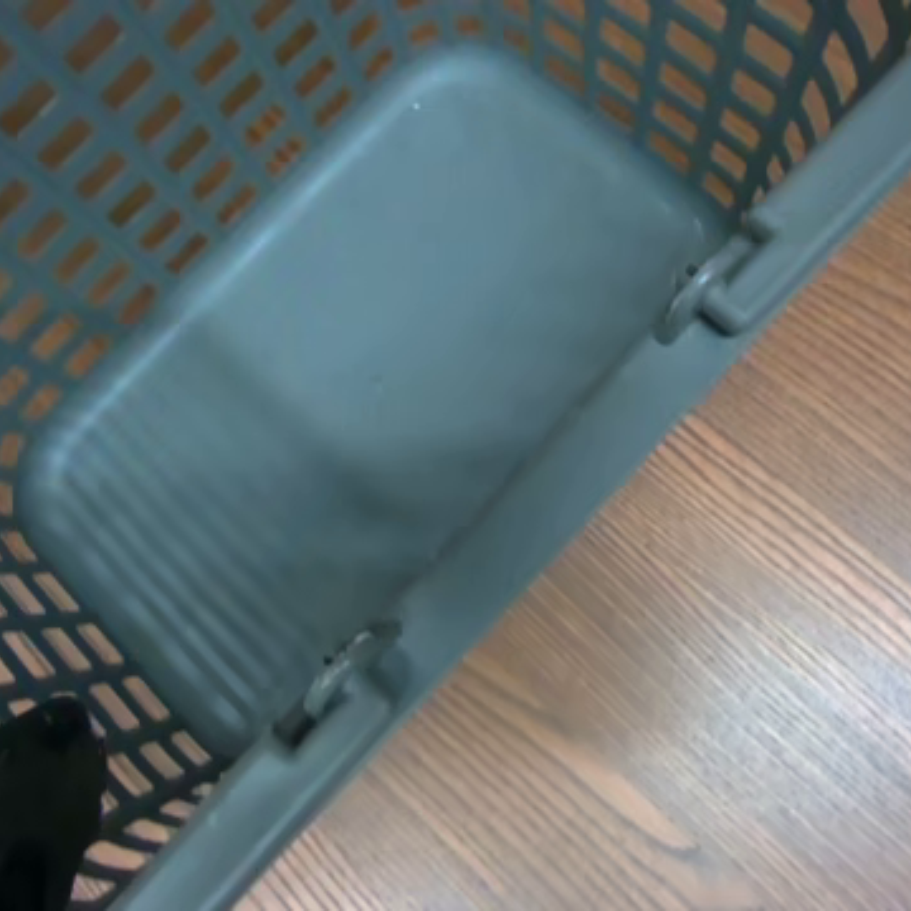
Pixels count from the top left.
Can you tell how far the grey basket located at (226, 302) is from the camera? It's about 0.45 m away.
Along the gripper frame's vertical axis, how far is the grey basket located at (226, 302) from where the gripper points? Move the gripper 0.05 m down.
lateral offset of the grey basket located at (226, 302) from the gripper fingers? That's 0.16 m left.
